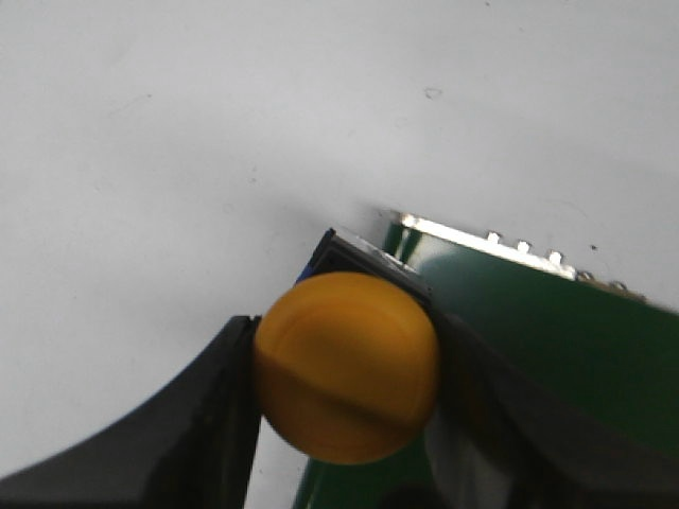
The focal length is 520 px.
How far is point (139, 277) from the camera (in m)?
0.284
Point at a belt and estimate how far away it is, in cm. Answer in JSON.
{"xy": [552, 339], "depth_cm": 22.1}
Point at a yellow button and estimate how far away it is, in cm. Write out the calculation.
Pixel: (348, 350)
Edges: (346, 271), (346, 464)
Size in the image = 464 - 271 = 193 px
Physical size ≈ 4.0 cm
Depth = focal length × physical size / size in the image = 520 × 4.0 / 193 = 10.8 cm
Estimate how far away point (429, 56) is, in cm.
28.4
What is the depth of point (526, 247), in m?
0.285
